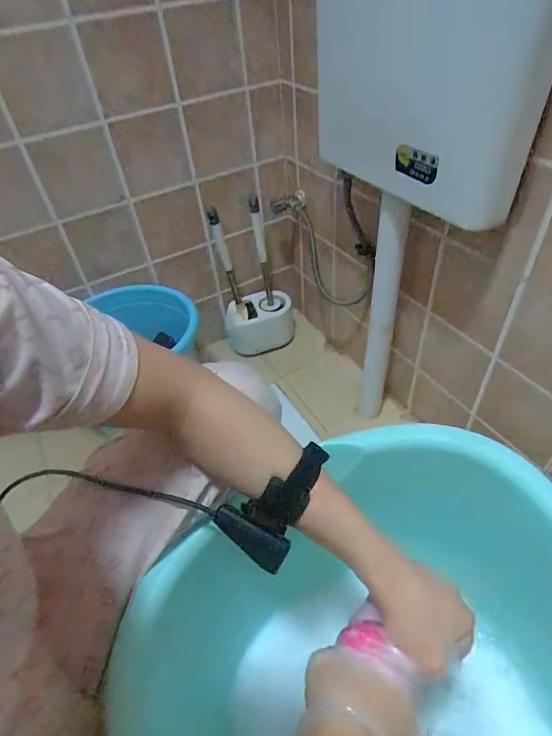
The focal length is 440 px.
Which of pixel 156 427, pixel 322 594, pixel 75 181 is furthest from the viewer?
pixel 75 181

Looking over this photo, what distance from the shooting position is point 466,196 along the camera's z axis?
638 mm

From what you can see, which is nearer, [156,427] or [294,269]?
[156,427]

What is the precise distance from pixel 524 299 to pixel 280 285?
77.2 cm

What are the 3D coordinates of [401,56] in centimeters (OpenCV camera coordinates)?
(10.5, -26.1, 36.6)

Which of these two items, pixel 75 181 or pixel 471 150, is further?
pixel 75 181

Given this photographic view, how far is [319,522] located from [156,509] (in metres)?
0.155

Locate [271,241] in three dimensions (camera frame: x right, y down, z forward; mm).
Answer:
(-12, -353, 1223)

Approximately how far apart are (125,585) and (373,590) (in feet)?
0.742

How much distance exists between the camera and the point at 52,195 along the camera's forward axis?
0.902m

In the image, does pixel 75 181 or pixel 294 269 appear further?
pixel 294 269

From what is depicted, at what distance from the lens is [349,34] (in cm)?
39.1

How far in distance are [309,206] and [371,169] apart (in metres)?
0.393

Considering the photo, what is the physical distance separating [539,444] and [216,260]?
0.802 meters

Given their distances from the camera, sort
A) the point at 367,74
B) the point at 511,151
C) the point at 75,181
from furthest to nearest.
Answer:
the point at 75,181 → the point at 511,151 → the point at 367,74

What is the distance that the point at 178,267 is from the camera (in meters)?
1.154

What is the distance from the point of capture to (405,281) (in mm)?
935

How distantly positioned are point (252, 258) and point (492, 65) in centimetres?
83.5

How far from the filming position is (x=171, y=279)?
118.6 cm

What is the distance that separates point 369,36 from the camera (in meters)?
0.362

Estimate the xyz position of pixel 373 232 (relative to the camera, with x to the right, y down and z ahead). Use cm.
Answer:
(19.7, -27.3, 88.5)

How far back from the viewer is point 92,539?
40.4 centimetres

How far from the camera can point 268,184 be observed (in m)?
1.122
